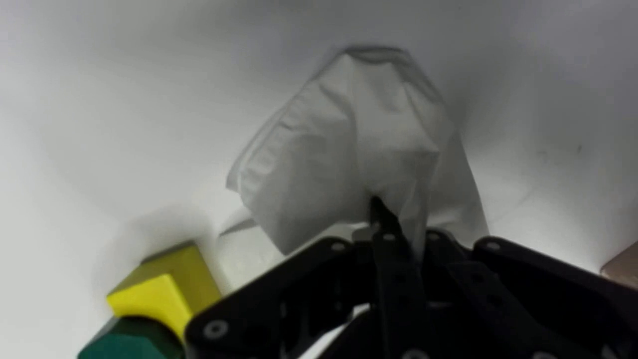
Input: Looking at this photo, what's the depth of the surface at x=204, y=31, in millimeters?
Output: approximately 156 millimeters
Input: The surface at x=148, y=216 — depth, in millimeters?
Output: approximately 174 millimeters
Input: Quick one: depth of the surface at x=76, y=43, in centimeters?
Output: approximately 15.8 centimeters
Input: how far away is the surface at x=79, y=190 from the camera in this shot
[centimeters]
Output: approximately 17.2 centimeters
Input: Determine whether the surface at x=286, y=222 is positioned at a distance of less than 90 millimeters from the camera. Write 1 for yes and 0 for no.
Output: 0
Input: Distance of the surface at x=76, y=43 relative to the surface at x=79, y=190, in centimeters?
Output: approximately 6.6 centimeters
